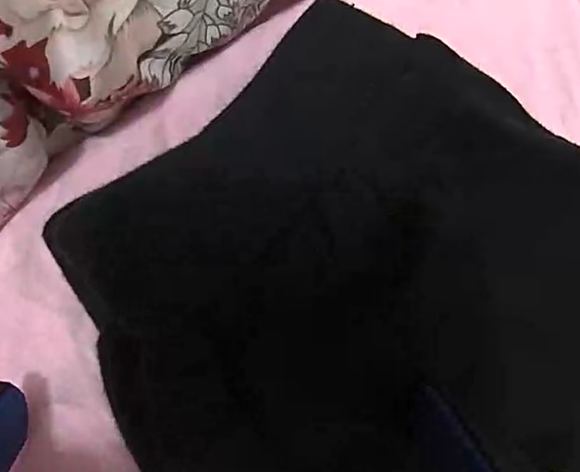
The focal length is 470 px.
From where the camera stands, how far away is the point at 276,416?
10.4 centimetres

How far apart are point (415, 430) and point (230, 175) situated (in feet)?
0.26

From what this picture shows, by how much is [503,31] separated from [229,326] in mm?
194

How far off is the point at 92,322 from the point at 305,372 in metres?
0.06

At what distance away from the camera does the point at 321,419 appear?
4.12 inches

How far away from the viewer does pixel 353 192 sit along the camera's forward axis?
11.9 centimetres

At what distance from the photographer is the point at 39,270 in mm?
124

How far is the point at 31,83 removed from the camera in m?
0.10

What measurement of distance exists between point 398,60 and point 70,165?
10.8 centimetres

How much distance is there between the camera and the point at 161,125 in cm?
15.2

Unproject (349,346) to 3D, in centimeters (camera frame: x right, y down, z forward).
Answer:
(1.5, 2.6, 11.1)

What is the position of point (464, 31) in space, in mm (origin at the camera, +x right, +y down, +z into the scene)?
(84, -94, 196)

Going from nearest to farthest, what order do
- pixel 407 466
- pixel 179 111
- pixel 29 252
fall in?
pixel 407 466 < pixel 29 252 < pixel 179 111

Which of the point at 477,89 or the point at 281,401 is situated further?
the point at 477,89

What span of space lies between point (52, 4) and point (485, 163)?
0.405 feet

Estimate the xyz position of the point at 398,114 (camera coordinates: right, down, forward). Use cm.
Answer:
(3.1, -3.4, 12.8)

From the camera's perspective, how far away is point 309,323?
0.367ft

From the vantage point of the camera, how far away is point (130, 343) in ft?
0.36

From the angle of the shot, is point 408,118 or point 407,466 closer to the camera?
point 407,466

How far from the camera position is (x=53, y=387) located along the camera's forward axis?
111 millimetres

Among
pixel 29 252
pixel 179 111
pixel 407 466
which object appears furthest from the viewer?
pixel 179 111

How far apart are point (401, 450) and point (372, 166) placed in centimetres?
7.1
